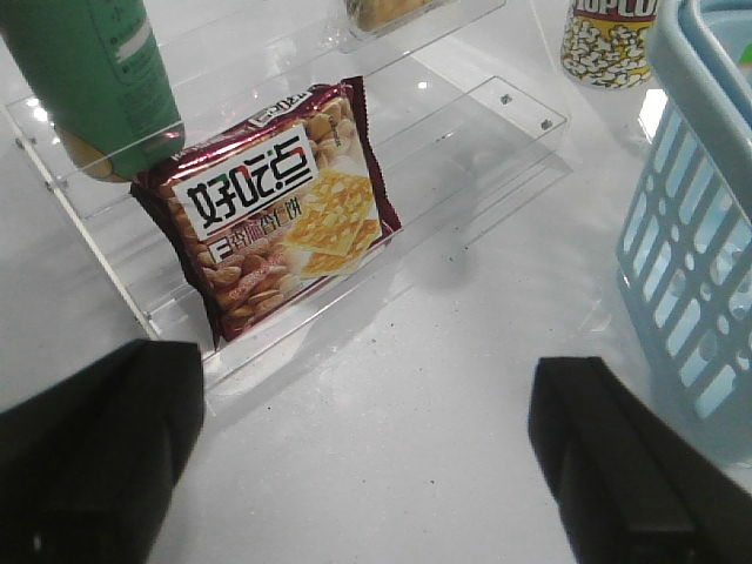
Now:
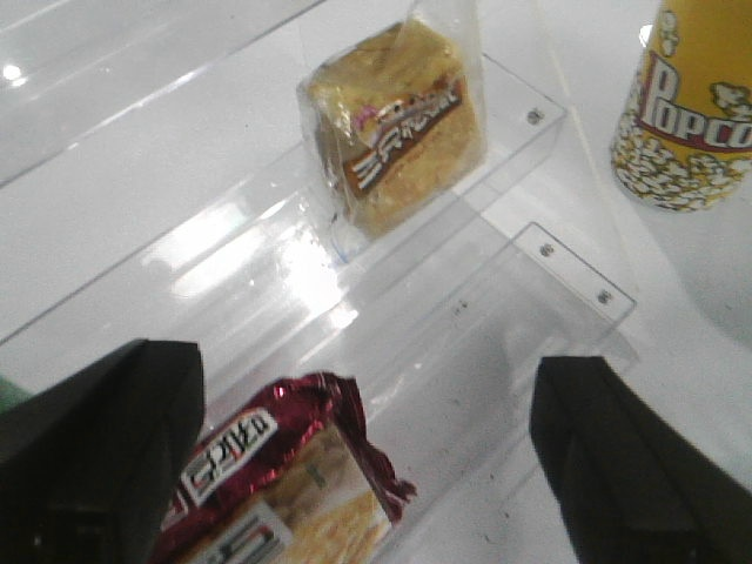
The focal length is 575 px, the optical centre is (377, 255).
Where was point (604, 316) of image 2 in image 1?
[546, 143]
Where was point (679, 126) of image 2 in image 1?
[601, 3]
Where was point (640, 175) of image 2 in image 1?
[579, 58]
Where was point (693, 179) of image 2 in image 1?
[615, 51]
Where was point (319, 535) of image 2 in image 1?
[333, 191]
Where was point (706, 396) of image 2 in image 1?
[620, 191]
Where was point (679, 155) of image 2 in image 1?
[603, 30]
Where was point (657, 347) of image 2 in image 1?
[586, 164]
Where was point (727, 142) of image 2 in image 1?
[634, 11]
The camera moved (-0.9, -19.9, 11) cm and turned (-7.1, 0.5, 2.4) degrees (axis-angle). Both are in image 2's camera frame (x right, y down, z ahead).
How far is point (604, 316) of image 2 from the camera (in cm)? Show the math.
In image 1: (546, 143)
Lens distortion: small
Without the rotation = (546, 143) rotated by (7.1, -0.5, -2.4) degrees = (540, 60)
Disparity in y = 60 − 316 = -256 px
Pixels from centre = 60 − 255 = -195 px
Depth = (focal length × move down − pixels from centre × move ahead) / disparity = (575 × (-19.9) − (-195) × 11) / (-256) = (-11442.5 − (-2145)) / (-256) = -9297.5 / (-256) = 36.3 cm
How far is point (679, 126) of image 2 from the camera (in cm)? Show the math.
In image 1: (601, 3)
Lens distortion: small
Without the rotation = (601, 3) rotated by (7.1, -0.5, -2.4) degrees = (597, -96)
Disparity in y = -96 − 126 = -222 px
Pixels from centre = -96 − 255 = -351 px
Depth = (focal length × move down − pixels from centre × move ahead) / disparity = (575 × (-19.9) − (-351) × 11) / (-222) = (-11442.5 − (-3861)) / (-222) = -7581.5 / (-222) = 34.2 cm
